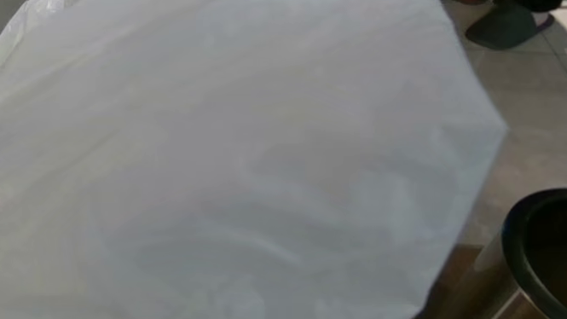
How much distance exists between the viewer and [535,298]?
557 mm

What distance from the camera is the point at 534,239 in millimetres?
629

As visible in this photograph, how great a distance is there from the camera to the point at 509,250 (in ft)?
1.958

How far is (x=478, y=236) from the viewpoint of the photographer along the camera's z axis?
995 mm
